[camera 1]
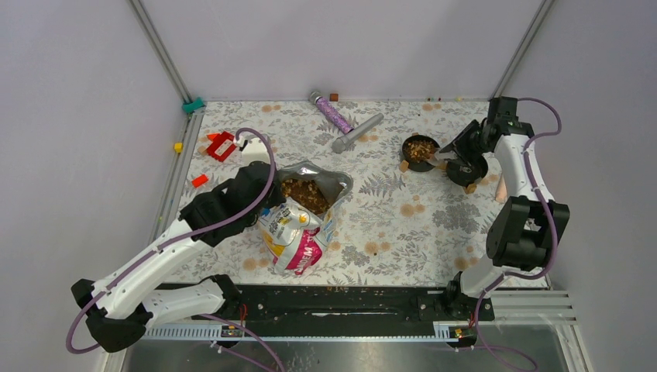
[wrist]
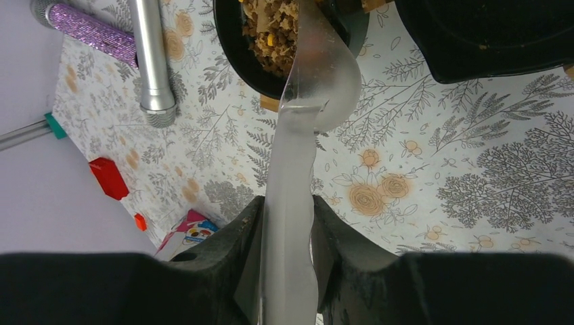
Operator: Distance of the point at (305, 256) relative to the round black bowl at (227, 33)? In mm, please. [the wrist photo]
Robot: 222 mm
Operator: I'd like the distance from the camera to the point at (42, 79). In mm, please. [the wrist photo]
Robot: 634 mm
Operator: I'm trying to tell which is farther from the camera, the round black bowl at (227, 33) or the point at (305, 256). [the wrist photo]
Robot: The round black bowl at (227, 33)
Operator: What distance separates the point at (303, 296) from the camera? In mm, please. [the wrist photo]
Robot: 116 mm
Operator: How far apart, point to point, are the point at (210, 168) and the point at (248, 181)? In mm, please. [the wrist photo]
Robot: 80 mm
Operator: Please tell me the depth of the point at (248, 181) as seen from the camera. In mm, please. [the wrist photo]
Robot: 439 mm
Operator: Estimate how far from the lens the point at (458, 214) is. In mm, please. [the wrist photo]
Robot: 281 mm
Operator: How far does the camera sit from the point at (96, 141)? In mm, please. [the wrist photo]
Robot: 695 mm
